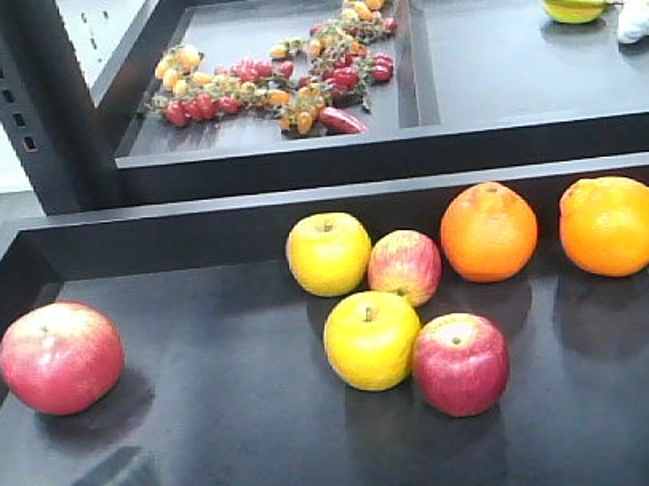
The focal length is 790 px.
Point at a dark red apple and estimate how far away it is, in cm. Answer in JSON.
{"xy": [61, 352], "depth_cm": 62.8}
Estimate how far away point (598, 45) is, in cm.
113.0
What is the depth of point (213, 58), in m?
1.24
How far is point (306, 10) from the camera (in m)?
1.36
